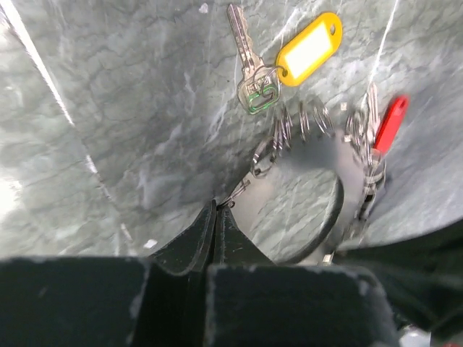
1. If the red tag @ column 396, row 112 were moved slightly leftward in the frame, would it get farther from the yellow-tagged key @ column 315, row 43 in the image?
No
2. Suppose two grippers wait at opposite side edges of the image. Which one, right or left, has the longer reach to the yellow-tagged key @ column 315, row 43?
Left
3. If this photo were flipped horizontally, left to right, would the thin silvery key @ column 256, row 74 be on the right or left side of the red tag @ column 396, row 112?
Right
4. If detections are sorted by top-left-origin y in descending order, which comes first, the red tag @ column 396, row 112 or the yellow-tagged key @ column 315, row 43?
The red tag
